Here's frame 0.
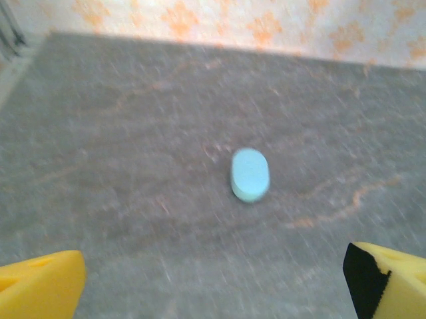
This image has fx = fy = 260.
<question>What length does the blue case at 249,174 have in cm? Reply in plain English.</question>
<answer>The longest measurement of the blue case at 249,174 is around 6 centimeters.</answer>
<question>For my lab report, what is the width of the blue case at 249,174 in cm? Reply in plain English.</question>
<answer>The real width of the blue case at 249,174 is roughly 4 centimeters.</answer>
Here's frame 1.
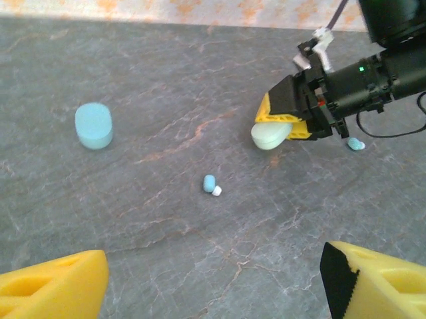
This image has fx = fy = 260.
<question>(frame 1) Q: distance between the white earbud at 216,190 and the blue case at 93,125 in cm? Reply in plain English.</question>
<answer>The white earbud at 216,190 and the blue case at 93,125 sit about 16 centimeters from each other.</answer>
